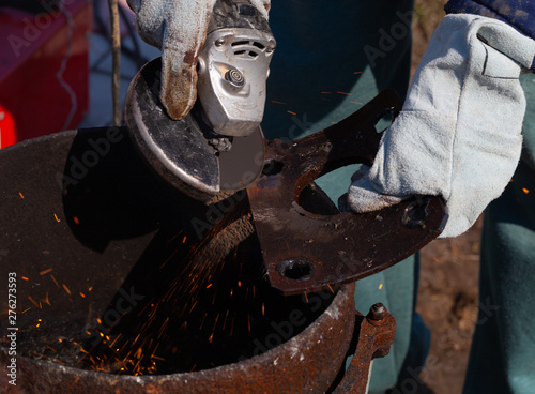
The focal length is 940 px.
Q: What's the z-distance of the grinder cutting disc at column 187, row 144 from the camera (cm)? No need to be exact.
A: 77 cm
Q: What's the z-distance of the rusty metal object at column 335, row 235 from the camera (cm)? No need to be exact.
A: 78 cm
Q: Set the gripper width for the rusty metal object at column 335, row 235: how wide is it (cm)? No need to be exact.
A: 18 cm
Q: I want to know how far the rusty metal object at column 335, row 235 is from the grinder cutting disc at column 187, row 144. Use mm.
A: 143 mm
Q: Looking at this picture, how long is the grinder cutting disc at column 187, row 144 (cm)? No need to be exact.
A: 12 cm
